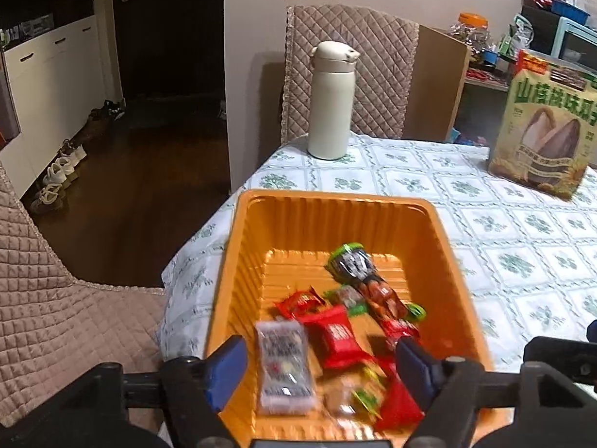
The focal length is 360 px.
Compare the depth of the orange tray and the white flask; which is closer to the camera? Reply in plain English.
The orange tray.
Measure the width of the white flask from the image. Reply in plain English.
About 6.5 centimeters across.
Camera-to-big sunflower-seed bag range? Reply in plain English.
About 49.7 centimeters.
